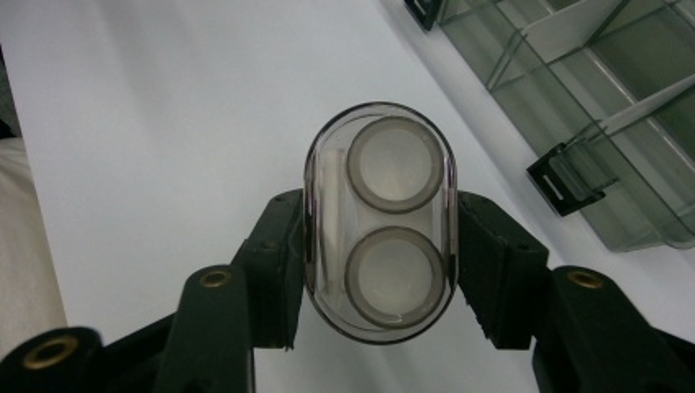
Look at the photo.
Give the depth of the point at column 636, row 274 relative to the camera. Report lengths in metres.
0.154 metres
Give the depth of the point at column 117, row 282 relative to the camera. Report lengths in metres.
0.156 metres
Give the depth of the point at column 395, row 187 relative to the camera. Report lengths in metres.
0.080 metres
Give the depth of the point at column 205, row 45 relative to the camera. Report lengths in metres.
0.196 metres
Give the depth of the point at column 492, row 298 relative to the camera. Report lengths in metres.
0.073 metres
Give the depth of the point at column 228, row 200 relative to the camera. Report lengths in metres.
0.167 metres
